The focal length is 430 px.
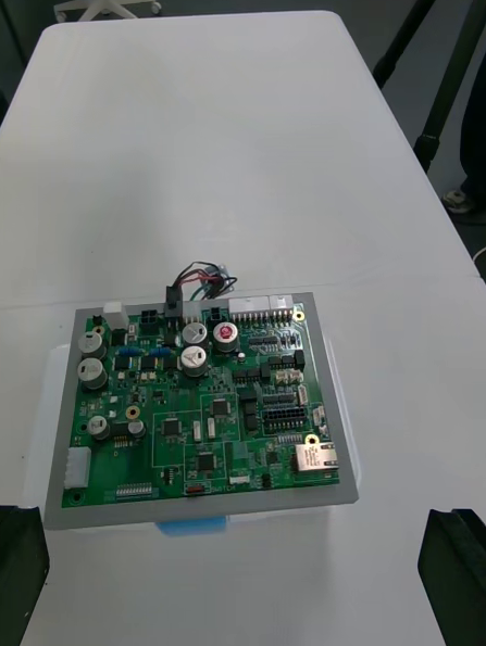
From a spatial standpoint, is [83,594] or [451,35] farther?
[451,35]

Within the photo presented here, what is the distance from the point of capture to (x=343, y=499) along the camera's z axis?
0.864ft

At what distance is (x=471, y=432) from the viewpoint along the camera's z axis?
0.432 m

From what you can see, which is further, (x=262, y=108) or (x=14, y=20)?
(x=14, y=20)

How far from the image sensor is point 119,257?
570mm

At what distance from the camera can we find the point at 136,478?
0.268 meters

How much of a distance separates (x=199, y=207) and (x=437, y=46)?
2915 millimetres

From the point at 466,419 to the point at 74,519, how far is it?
14.93 inches

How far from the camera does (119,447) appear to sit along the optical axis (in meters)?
0.279

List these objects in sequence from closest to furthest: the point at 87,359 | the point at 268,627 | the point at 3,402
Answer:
the point at 87,359, the point at 268,627, the point at 3,402

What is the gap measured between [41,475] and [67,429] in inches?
6.21

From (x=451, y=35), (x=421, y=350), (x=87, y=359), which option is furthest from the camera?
(x=451, y=35)

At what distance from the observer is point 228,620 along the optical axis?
348 millimetres

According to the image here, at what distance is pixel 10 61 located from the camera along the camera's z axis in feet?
8.050

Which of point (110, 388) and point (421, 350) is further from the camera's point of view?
point (421, 350)

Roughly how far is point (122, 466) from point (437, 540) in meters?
0.220

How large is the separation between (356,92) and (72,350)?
763mm

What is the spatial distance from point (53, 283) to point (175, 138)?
35.2 cm

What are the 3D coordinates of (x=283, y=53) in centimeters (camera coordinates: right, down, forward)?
(8.7, -58.6, 91.0)

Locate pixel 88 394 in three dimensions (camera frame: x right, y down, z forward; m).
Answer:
(-0.109, 0.050, 0.300)

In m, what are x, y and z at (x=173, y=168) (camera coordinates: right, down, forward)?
(-0.112, -0.249, 0.682)

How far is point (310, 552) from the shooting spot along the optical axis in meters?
0.375

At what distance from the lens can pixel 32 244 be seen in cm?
58.6
